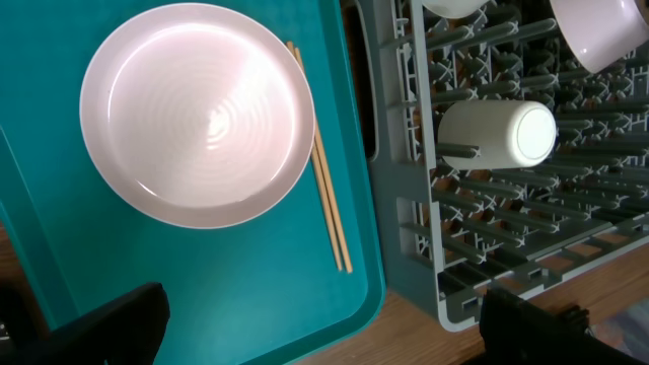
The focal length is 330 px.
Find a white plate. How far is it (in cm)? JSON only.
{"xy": [197, 106], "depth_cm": 28.7}
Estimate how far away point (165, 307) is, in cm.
9.6
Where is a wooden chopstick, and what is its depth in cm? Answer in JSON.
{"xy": [322, 175], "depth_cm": 33.9}
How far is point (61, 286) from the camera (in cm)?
27.1
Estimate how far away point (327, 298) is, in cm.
36.5
